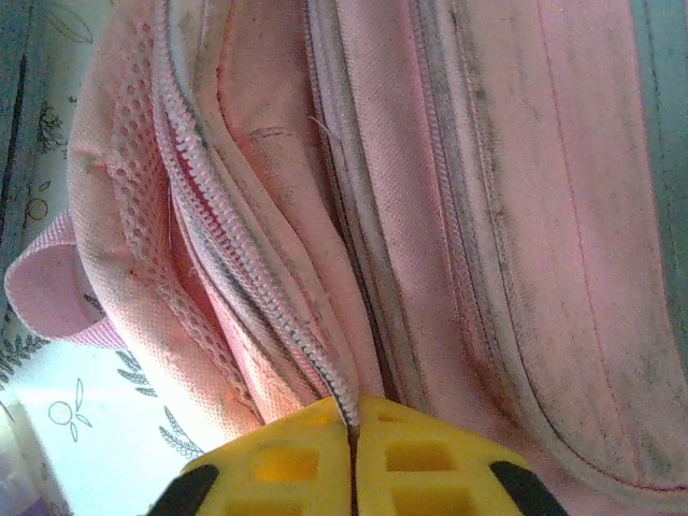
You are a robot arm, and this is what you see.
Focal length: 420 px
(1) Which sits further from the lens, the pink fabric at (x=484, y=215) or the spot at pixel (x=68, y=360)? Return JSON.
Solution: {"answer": "spot at pixel (x=68, y=360)"}
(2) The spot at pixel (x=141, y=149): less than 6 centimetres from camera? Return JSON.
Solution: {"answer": false}
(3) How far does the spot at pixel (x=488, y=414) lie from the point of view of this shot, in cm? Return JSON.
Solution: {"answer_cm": 10.4}
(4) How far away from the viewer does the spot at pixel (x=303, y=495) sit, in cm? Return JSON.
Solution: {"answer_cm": 5.8}
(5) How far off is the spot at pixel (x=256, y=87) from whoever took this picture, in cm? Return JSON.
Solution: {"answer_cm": 9.8}
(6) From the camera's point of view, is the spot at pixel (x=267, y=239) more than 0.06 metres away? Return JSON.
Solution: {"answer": true}
